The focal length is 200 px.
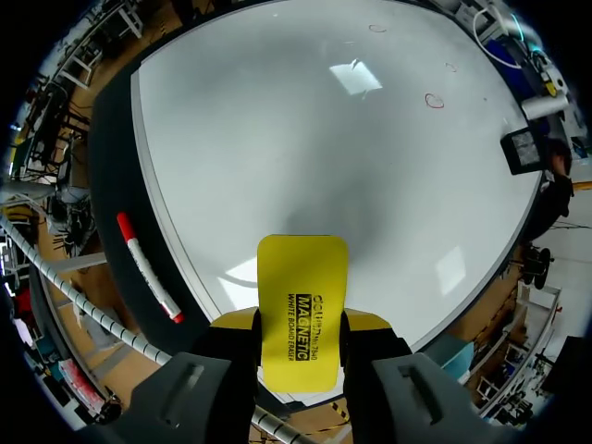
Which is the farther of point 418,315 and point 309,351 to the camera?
point 418,315

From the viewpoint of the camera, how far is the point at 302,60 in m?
0.166

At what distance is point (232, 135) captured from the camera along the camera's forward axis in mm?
165

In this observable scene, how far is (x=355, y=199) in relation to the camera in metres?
0.172

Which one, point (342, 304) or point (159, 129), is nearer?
point (342, 304)

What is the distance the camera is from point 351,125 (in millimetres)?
170

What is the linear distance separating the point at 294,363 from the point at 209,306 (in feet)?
0.381

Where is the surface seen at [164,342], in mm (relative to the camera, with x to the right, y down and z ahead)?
(-176, 150, 171)

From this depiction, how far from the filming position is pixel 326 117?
169mm

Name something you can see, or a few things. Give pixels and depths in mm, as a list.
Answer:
- yellow eraser (302, 311): 92 mm

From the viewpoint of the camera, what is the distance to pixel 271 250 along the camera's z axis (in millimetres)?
95

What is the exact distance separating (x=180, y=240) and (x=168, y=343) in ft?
0.473

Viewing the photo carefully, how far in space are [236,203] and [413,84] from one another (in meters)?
0.264

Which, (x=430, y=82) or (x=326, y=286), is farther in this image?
(x=430, y=82)

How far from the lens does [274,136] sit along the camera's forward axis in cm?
16.7

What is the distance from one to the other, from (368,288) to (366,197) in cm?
8.7

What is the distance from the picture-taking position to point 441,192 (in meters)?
0.177

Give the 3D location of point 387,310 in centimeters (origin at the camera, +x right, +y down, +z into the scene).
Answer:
(9.0, 8.8, 17.6)
